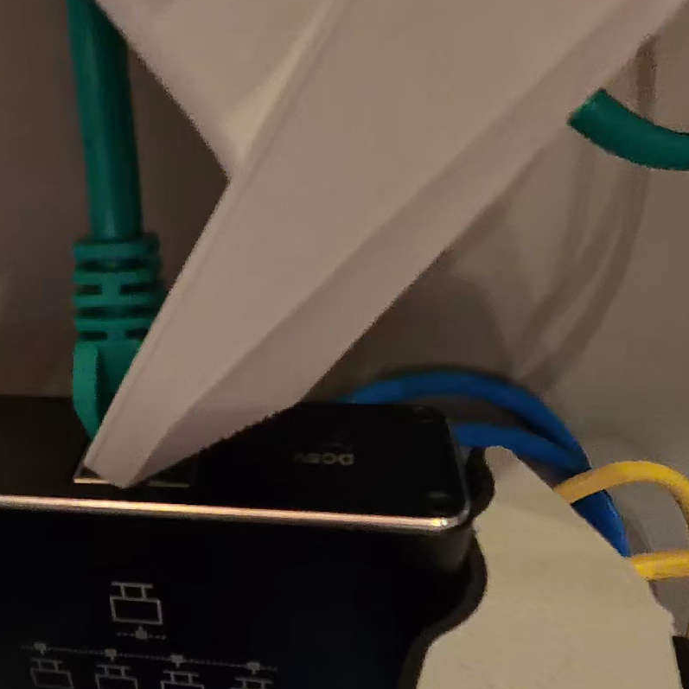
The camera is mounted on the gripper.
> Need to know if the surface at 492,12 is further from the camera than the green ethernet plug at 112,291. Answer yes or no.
No
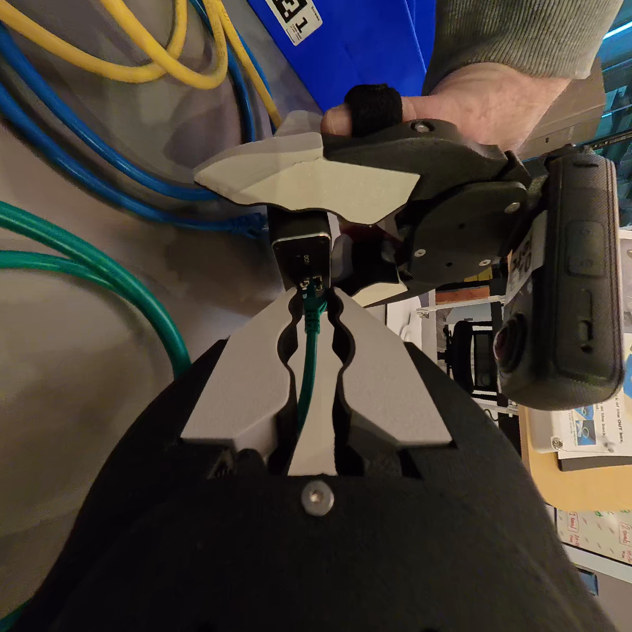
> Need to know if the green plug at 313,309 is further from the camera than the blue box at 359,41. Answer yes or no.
No
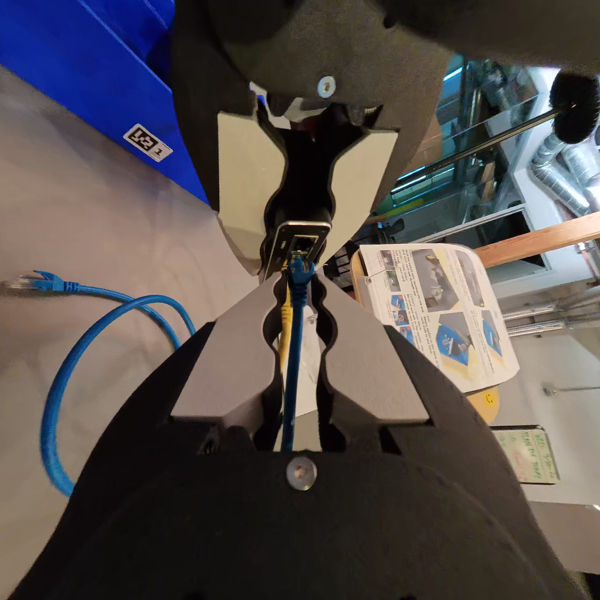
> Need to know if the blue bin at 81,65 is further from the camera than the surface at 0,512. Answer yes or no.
Yes
